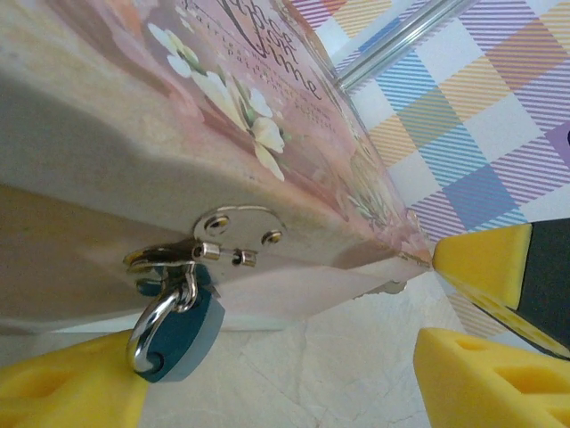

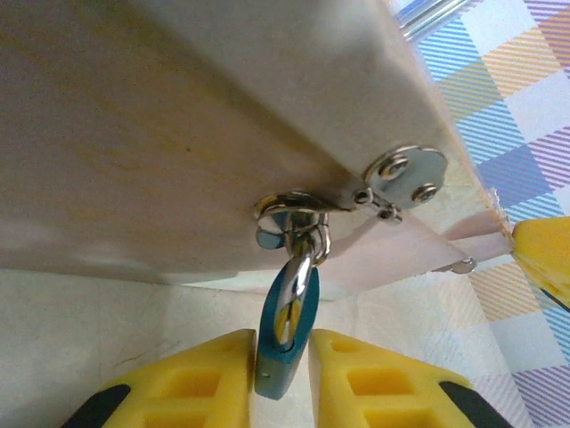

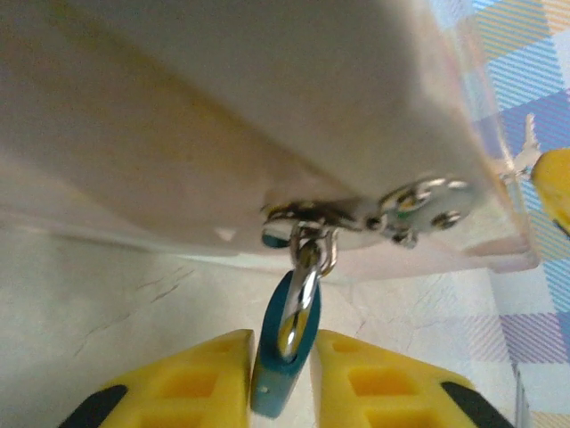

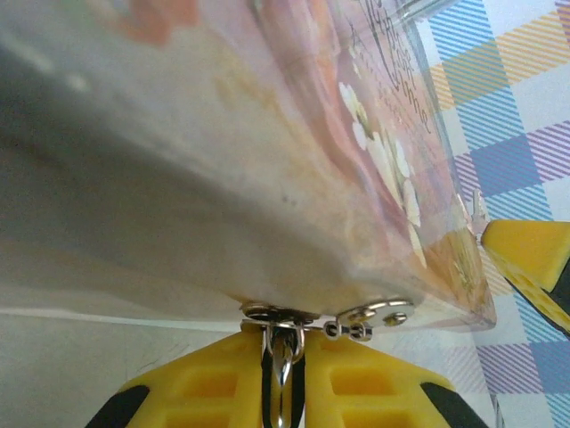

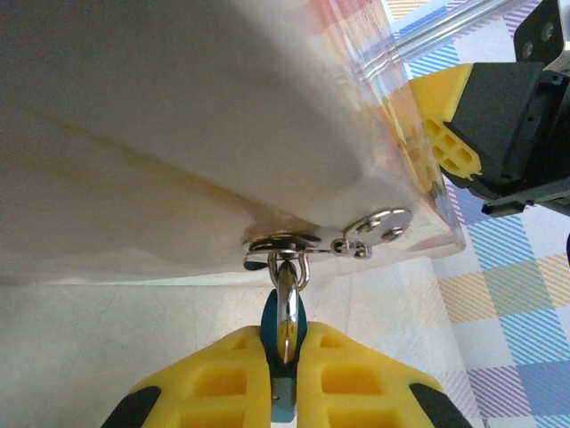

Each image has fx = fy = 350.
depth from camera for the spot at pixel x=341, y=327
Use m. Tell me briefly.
Around 0.222 m.
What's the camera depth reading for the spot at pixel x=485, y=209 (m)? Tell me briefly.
About 0.236 m.
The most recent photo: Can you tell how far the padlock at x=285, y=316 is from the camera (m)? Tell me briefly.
It's about 0.078 m away.
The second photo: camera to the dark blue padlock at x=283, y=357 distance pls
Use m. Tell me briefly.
Its depth is about 0.074 m.
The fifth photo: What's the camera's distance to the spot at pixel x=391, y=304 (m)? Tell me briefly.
The spot at pixel x=391, y=304 sits about 0.335 m away.
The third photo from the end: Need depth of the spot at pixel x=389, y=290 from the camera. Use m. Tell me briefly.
Roughly 0.231 m.
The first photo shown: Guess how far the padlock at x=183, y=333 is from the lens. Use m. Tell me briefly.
Somewhere near 0.080 m.
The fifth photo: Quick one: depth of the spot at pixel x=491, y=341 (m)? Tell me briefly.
0.643 m or so.
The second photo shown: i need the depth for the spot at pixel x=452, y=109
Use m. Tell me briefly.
0.645 m.
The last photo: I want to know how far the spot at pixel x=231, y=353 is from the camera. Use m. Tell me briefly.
I'd estimate 0.074 m.
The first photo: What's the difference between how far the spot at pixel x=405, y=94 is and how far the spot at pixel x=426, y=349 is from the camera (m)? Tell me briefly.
My estimate is 0.601 m.
